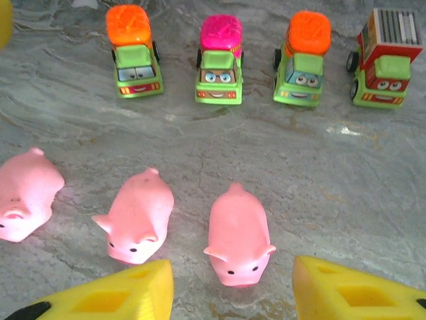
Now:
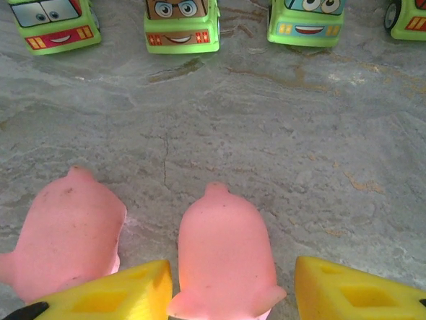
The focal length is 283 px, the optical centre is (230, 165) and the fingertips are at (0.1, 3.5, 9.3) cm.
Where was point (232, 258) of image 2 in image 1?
[244, 226]
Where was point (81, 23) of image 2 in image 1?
[154, 80]
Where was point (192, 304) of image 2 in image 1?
[218, 249]
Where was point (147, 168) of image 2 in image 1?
[188, 175]
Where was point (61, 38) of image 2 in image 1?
[140, 88]
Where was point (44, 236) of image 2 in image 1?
[129, 206]
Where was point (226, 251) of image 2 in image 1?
[241, 222]
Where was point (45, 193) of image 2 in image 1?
[132, 180]
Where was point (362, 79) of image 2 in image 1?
[334, 129]
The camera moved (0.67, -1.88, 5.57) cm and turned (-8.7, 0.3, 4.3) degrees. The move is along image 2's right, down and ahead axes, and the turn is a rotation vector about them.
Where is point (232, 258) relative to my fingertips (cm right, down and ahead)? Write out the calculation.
In image 1: (244, 226)
Lens distortion: small
Without the rotation = (244, 226) rotated by (8.7, -0.3, -4.3) degrees = (245, 181)
Shift in y = 181 - 258 = -77 px
Pixels from centre = 181 - 165 = 16 px
Depth = (focal length · move down - pixels from centre · move ahead) / shift = (283 · (-1.88) - 16 · 5.57) / (-77) = (-532.04 - 89.12) / (-77) = -621.16 / (-77) = 8.1 cm
Right of the camera = (x - centre x) · depth / focal length = (232 - 230) · 8.1 / 283 = 0.1 cm
Down from the camera = (y - centre y) · depth / focal length = (258 - 165) · 8.1 / 283 = 2.7 cm
Offset = (right, down, depth) - fingertips = (0.1, 2.7, 8.1) - (0.1, 3.5, 9.3) = (0.0, -0.8, -1.2) cm
If I closed now, would that point be between the fingertips? maybe
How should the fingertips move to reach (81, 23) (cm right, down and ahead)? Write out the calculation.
In image 1: (154, 80)
Lens distortion: small
Without the rotation = (154, 80) rotated by (8.7, -0.3, -4.3) degrees = (140, 37)
Shift in x = 140 - 81 = 59 px
Pixels from centre = 140 - 230 = -90 px
Depth = (focal length · move right - pixels from centre · move ahead) / shift = (283 · 0.67 - (-90) · 5.57) / 59 = (189.61 - (-501.3)) / 59 = 690.91 / 59 = 11.7 cm
Right of the camera = (x - centre x) · depth / focal length = (81 - 230) · 11.7 / 283 = -6.2 cm
Down from the camera = (y - centre y) · depth / focal length = (23 - 165) · 11.7 / 283 = -5.9 cm
Offset = (right, down, depth) - fingertips = (-6.2, -5.9, 11.7) - (0.1, 3.5, 9.3) = (-6.3, -9.4, 2.4) cm
If I closed now, would that point be between the fingertips? no
